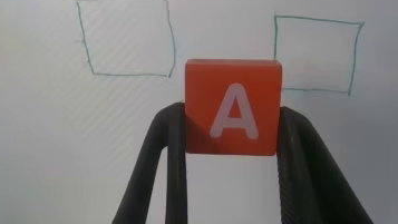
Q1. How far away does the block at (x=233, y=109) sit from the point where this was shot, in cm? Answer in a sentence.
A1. From where the picture was taken, the block at (x=233, y=109) is about 11.6 centimeters away.

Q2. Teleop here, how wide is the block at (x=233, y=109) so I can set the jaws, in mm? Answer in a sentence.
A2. A gripper closing on the block at (x=233, y=109) needs an opening of about 30 millimeters.

